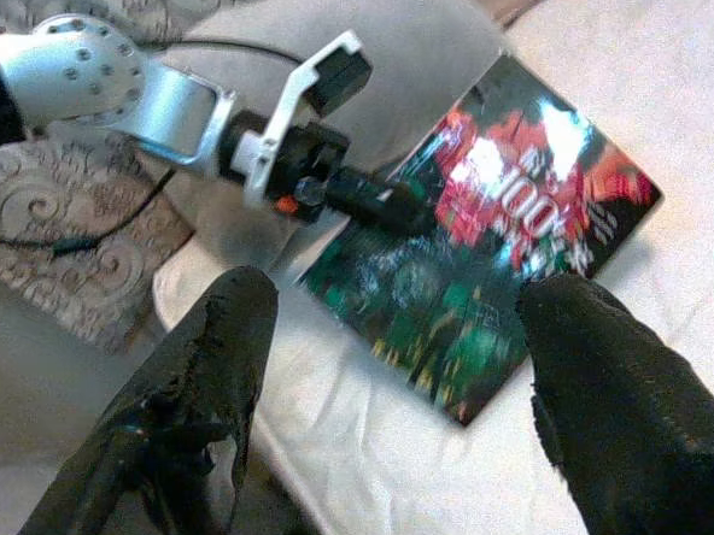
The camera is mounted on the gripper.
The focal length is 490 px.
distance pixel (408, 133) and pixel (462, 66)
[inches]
~3.4 inches
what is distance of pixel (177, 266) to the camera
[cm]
~50.9 centimeters
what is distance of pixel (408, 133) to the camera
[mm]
~470 millimeters
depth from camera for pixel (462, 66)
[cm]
~47.1 centimeters
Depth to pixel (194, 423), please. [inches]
~2.4 inches
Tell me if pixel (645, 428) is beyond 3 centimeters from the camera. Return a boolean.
True
